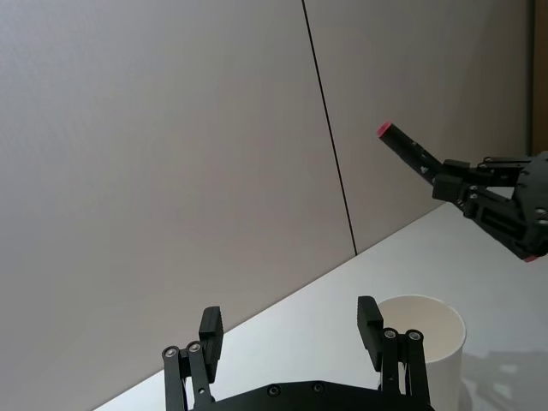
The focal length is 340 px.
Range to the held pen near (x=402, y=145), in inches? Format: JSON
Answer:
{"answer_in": 10.1}
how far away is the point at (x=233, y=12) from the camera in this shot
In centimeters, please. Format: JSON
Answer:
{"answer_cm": 44.7}
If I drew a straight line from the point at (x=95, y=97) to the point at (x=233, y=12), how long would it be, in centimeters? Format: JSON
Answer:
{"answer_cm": 20.9}
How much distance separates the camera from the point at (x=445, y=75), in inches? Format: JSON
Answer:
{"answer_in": 25.9}
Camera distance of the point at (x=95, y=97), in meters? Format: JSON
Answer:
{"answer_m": 0.390}
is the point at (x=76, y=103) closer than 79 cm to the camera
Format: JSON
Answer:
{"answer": true}
